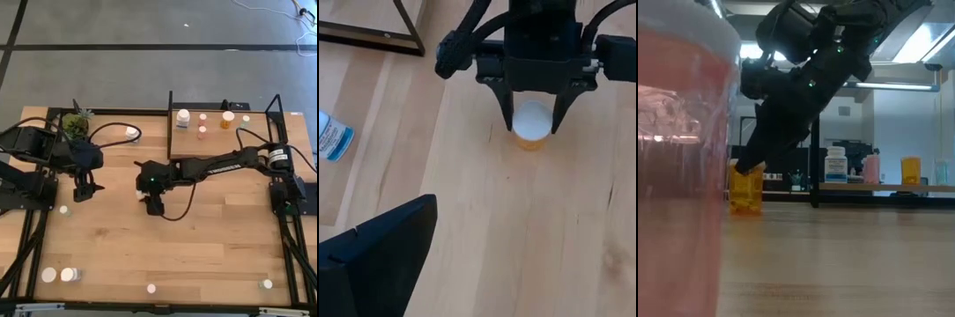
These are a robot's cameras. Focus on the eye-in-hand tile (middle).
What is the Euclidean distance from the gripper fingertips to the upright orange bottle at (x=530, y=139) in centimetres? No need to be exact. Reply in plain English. Close to 20 cm.
